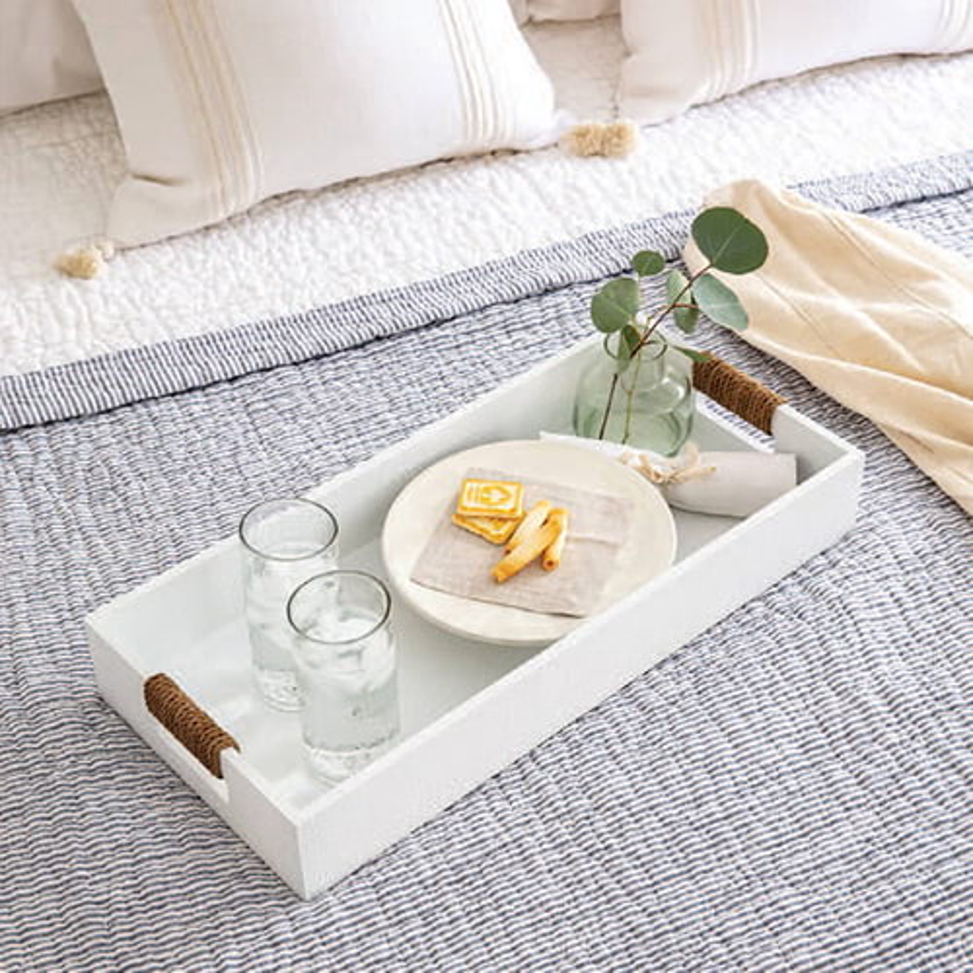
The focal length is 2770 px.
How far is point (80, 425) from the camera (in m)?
2.201
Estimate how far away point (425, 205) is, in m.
2.444
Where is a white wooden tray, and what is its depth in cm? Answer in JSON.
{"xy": [438, 664], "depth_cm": 195.3}
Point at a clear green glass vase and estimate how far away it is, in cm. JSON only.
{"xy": [639, 399], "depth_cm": 209.2}
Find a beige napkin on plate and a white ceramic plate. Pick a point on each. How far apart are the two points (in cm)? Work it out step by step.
Beige napkin on plate: at (534, 582), depth ≈ 195.8 cm
White ceramic plate: at (541, 468), depth ≈ 206.5 cm
Difference across the image ≈ 8.2 cm
Depth difference = 206.5 − 195.8 = 10.7 cm
Straight-line distance = √(difference across the image² + depth difference²) = √(8.2² + 10.7²) = 13.5 cm
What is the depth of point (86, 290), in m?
2.330
